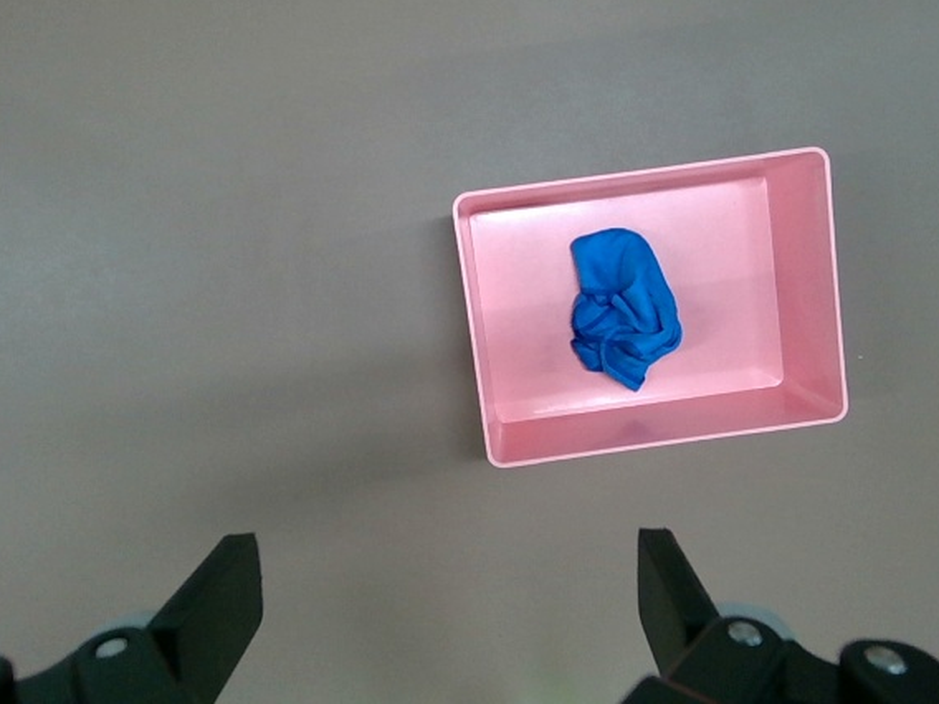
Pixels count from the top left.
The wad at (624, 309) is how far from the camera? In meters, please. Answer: roughly 0.607 m
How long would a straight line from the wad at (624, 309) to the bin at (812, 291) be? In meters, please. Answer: roughly 0.170 m
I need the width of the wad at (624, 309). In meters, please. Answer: roughly 0.100 m
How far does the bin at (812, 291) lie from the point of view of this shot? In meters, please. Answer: roughly 0.582 m
